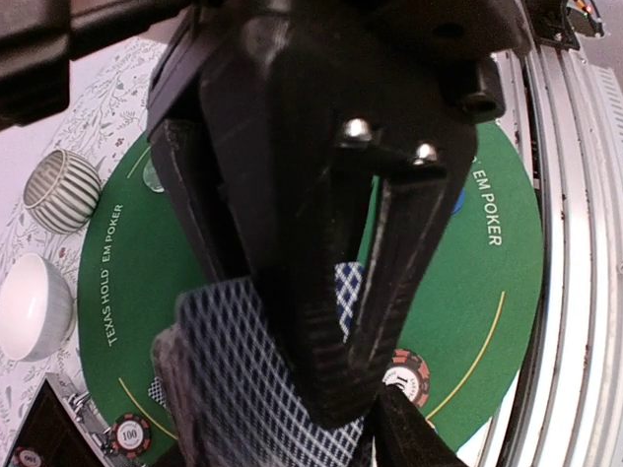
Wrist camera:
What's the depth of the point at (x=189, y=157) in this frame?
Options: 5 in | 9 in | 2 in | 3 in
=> 3 in
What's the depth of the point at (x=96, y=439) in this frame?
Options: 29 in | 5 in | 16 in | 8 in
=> 8 in
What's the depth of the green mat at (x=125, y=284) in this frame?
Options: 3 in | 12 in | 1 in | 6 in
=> 12 in
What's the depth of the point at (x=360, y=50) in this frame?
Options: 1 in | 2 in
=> 2 in
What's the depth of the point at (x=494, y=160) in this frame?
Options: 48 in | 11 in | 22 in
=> 11 in
